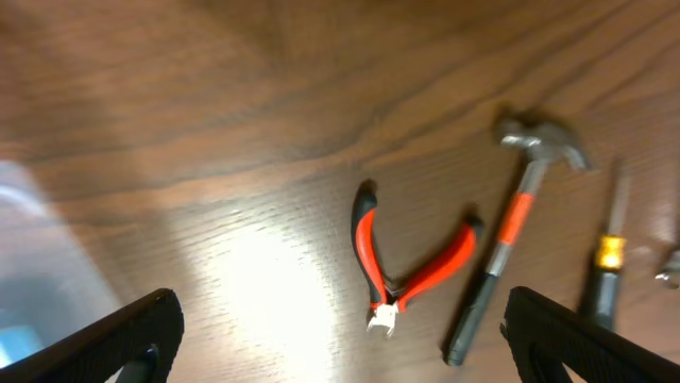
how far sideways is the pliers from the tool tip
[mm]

Right by 34 mm

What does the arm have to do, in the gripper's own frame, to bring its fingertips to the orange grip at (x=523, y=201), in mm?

Right by 116 mm, down by 25 mm and forward by 122 mm

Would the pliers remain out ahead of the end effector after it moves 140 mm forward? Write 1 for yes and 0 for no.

0

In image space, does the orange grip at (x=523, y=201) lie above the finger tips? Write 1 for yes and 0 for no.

1

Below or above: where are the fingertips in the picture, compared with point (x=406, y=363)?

Above

